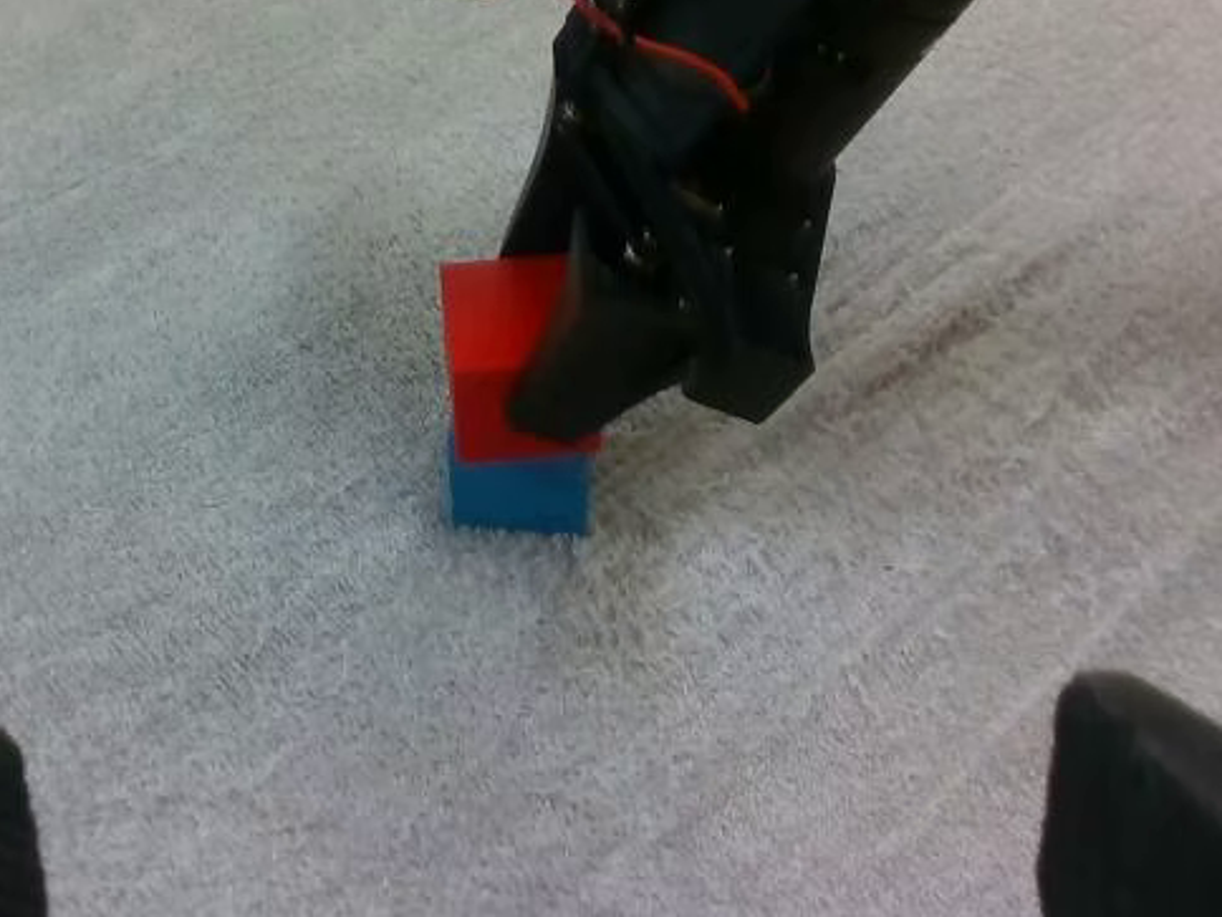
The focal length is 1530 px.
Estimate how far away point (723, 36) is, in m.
0.292
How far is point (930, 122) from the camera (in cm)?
51.2
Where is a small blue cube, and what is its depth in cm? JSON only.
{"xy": [533, 493], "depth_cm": 38.3}
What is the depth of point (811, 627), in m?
0.385
